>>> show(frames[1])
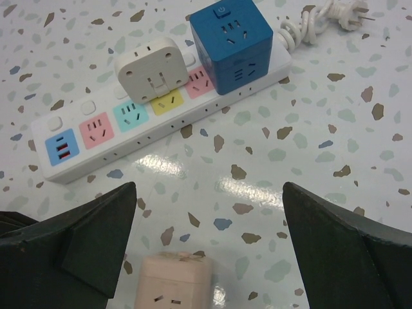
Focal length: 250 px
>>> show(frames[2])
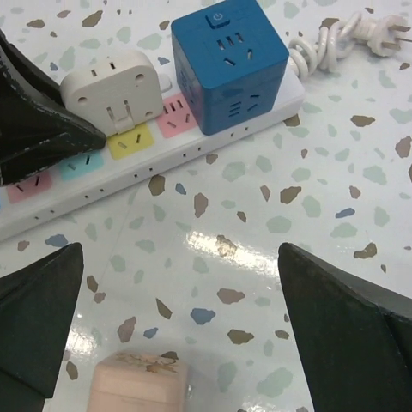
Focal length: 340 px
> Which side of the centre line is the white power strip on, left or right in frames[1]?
Left
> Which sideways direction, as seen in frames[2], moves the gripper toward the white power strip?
Left
